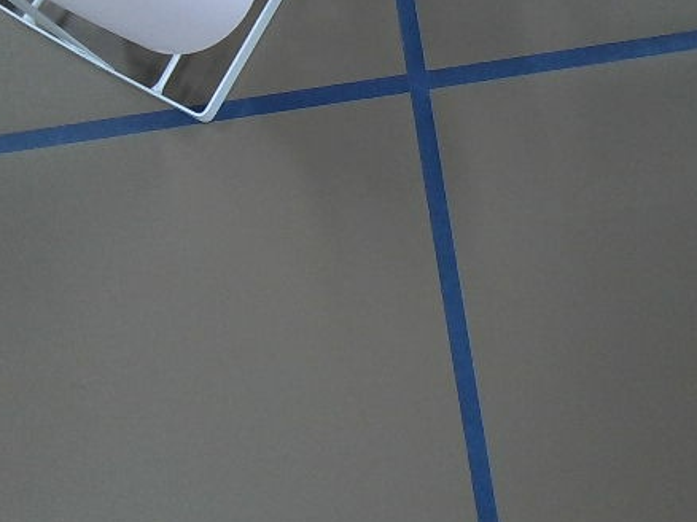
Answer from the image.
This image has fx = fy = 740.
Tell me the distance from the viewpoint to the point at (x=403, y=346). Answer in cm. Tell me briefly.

About 37.7cm from the camera.

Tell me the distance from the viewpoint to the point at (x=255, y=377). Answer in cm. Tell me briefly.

About 38.0cm from the camera.

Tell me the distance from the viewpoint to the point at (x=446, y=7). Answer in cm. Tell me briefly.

About 37.9cm from the camera.

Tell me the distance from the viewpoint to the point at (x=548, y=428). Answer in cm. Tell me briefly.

About 37.2cm from the camera.

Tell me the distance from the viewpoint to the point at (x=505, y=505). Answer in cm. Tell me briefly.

About 37.2cm from the camera.

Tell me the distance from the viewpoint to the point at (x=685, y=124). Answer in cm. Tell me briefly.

About 37.1cm from the camera.

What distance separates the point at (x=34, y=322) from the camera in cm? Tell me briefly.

Close to 38.7cm.

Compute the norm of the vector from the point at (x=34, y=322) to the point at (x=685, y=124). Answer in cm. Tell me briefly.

34.8cm or so.

